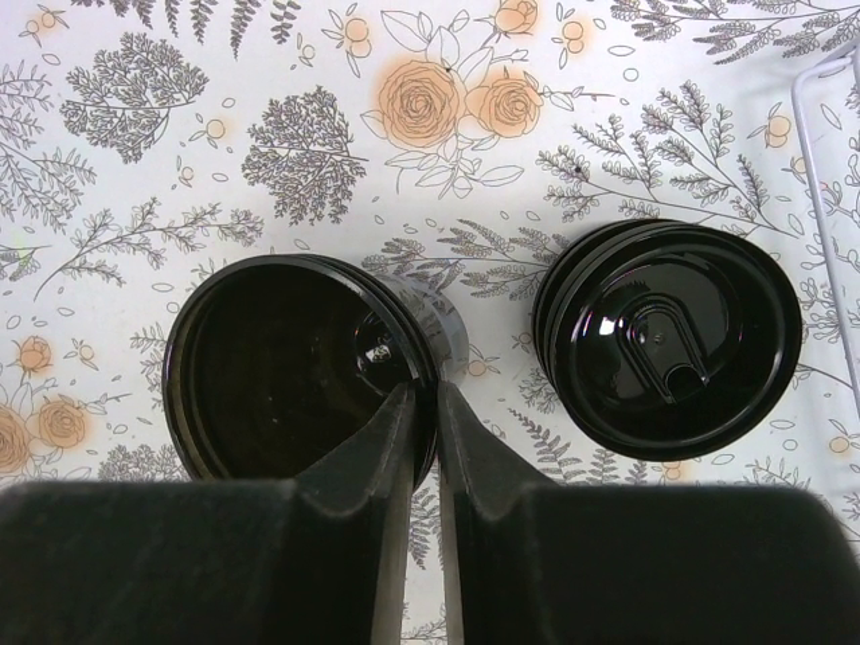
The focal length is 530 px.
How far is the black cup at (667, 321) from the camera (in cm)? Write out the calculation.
Real span ≈ 9.1 cm
Endpoints: (667, 221), (667, 460)
Span in the image = 460 - 221 = 239 px
Depth = focal length * real span / span in the image = 530 * 9.1 / 239 = 20.2 cm
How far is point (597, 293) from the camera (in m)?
0.19
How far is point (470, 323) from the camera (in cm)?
25.6
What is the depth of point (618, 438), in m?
0.20
